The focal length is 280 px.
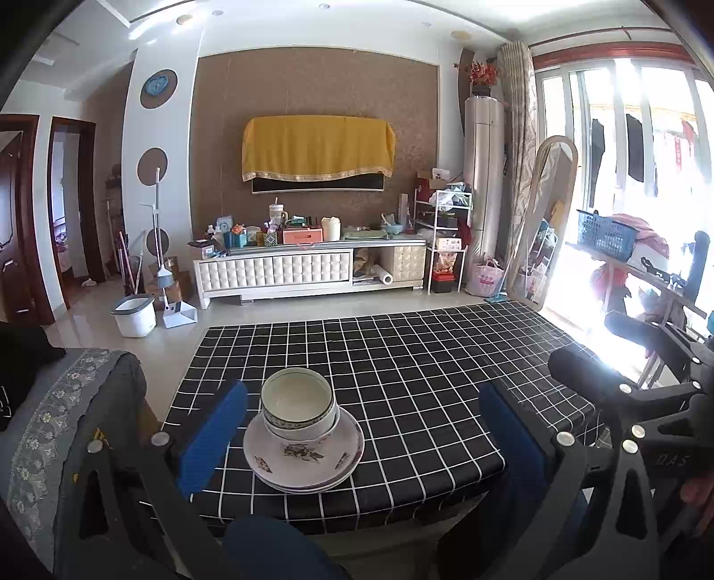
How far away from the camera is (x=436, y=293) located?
2158 mm

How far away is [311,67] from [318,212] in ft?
4.17

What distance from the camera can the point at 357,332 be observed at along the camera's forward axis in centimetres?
75.1

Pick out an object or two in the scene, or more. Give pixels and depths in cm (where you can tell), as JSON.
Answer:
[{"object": "standing mirror", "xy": [545, 223]}, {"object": "black checked table", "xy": [424, 366], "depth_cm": 61.7}]

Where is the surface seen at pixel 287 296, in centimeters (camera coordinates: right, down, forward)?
(-53.3, -1.4, 192.1)

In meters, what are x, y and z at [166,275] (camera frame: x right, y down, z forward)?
(-1.267, -0.149, 1.451)

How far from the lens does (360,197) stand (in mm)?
2109

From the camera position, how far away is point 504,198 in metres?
2.04

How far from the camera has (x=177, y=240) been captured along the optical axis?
1817 millimetres

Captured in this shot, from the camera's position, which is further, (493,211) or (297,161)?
(493,211)

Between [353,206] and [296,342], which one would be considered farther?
[353,206]

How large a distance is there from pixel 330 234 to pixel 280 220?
365mm

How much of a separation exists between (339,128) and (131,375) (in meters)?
2.00

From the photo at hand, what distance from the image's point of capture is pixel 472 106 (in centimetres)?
173.1

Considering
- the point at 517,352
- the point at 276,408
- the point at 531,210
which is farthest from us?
the point at 531,210

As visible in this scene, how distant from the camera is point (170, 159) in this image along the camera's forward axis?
154.5 cm

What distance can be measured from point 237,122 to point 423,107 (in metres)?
1.54

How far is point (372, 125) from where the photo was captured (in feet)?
5.99
